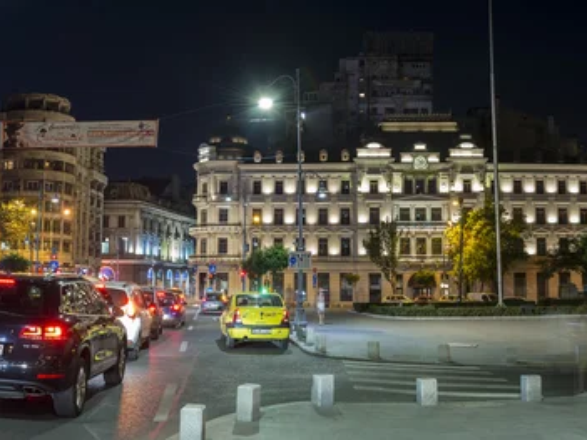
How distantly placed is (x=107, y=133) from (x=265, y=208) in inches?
2202

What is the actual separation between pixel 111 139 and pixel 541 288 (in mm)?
66752

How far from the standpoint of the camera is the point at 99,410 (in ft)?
33.5

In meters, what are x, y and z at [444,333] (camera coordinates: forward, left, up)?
(31.28, -6.24, -4.73)

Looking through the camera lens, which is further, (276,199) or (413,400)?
(276,199)

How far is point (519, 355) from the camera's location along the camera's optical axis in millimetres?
21154

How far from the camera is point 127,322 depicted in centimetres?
1799

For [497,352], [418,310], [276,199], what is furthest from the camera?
[276,199]

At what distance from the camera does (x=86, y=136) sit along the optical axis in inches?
899

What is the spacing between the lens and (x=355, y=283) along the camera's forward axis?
78.3m

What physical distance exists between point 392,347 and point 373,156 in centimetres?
5644

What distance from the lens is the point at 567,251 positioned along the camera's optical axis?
77.7m

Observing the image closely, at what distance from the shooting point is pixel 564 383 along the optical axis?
15250 millimetres

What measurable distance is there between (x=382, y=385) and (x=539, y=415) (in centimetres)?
429

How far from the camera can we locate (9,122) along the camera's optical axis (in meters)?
24.1

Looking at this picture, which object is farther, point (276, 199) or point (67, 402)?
point (276, 199)

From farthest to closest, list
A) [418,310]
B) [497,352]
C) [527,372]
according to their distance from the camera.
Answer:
[418,310] → [497,352] → [527,372]

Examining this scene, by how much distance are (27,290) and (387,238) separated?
5936cm

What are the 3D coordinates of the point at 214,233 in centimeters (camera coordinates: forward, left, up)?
(7912, 845, -144)

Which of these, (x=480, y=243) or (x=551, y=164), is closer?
(x=480, y=243)

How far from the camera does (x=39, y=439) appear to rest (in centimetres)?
824

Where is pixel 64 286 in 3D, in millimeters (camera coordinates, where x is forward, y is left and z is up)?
(10227, 3220, -941)

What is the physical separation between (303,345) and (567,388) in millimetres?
9648
